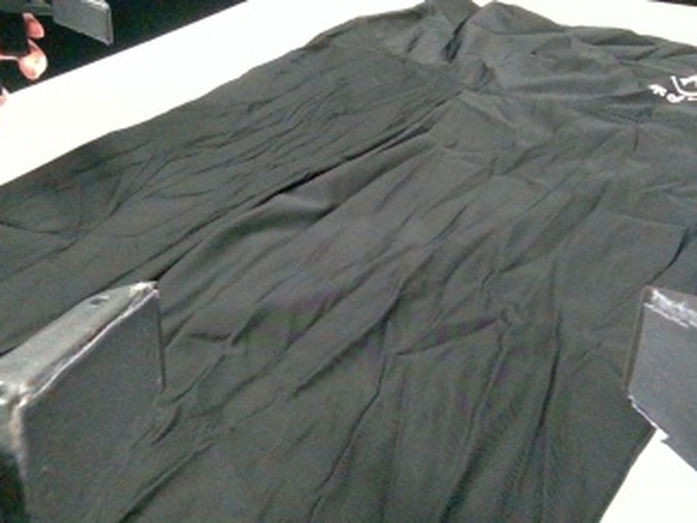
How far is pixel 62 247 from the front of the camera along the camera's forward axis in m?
0.270

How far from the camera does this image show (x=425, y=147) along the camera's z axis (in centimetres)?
27.0

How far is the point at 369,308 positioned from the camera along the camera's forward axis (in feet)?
0.644

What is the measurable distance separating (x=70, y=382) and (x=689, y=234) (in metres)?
0.222

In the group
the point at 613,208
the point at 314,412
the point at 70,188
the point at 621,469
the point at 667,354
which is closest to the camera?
the point at 667,354

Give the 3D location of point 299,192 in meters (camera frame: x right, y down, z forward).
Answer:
(-0.026, -0.037, 0.254)

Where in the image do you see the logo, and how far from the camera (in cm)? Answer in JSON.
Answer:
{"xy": [685, 88], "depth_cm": 26.4}

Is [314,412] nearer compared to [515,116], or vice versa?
[314,412]

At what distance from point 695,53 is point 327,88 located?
242mm

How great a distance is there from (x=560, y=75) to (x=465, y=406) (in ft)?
0.793

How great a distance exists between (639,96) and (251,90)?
0.866 feet

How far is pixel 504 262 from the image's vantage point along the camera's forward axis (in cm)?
20.2

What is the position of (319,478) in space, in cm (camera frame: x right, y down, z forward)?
(-0.9, 6.9, 15.0)

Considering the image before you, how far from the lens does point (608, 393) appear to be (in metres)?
0.156

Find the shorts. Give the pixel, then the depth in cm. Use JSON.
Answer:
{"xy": [408, 271], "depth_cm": 20.7}

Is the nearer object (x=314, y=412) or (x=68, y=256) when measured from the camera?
(x=314, y=412)

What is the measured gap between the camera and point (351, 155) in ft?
0.906

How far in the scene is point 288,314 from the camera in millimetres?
200

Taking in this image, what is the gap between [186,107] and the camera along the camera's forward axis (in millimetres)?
371
